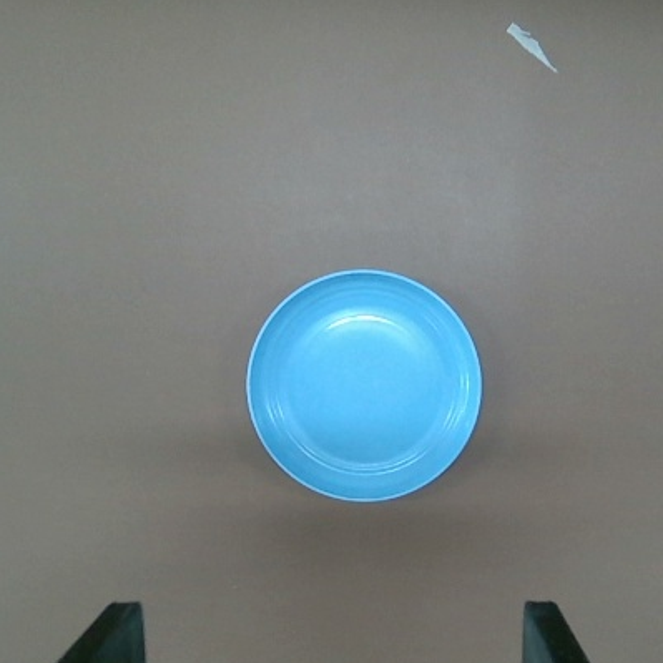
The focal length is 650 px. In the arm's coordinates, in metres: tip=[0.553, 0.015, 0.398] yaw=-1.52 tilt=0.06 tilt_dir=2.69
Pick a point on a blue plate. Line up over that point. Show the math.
Blue plate: pixel (364, 373)
Spot straight below the gripper: (377, 381)
Gap right in the picture ~ -0.011 m
Gap up in the picture ~ 0.008 m
Picture right, in the arm's axes = (cos(yaw), sin(yaw)) = (cos(-1.52), sin(-1.52)) = (0.051, -0.999)
Picture up, in the arm's axes = (-sin(yaw), cos(yaw)) = (0.999, 0.051)
Move = gap right * picture right + gap up * picture up = -0.011 * (0.051, -0.999) + 0.008 * (0.999, 0.051) = (0.007, 0.011) m
Goal = tip + move = (0.553, 0.015) + (0.007, 0.011) = (0.560, 0.026) m
Distance to move = sqrt(0.007**2 + 0.011**2) = 0.013 m
Lined up to begin with (within 0.02 m)? 0.013 < 0.02, so yes
